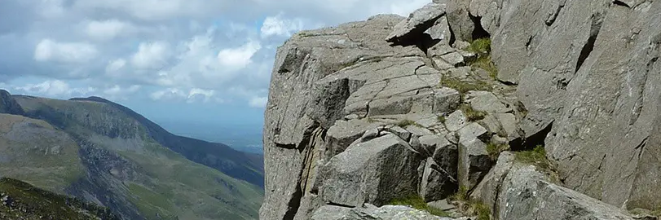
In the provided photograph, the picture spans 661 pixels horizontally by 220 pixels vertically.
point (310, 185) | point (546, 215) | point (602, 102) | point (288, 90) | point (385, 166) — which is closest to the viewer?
point (546, 215)

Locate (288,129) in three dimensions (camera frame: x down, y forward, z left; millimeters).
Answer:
(1071, 34186, 2241)

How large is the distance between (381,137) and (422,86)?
4.84 metres

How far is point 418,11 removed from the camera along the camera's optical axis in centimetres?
3712

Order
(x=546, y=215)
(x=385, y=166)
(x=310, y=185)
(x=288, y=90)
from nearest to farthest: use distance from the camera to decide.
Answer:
(x=546, y=215), (x=385, y=166), (x=310, y=185), (x=288, y=90)

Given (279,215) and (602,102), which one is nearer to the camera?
(602,102)

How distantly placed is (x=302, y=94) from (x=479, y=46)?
9.78m

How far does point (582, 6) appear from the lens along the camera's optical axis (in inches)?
884

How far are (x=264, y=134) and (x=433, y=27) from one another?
11.8 metres

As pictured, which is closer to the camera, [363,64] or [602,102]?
[602,102]

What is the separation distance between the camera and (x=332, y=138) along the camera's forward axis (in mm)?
27961

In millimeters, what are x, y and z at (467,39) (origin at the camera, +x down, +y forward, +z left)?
(-3746, 33333, -7275)

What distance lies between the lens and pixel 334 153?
2775 centimetres

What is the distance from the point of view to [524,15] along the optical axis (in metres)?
27.3

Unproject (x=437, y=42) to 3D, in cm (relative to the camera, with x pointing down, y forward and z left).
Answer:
(-375, 3512, -596)

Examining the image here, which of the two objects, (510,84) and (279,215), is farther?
(279,215)

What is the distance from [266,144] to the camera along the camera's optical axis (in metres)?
38.0

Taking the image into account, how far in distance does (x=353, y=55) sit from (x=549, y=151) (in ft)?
50.7

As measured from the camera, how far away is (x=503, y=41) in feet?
94.7

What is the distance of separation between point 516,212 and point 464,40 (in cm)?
1915

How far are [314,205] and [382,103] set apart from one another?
5.52 metres

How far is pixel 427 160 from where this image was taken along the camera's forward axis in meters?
23.9

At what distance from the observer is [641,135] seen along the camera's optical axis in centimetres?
1579
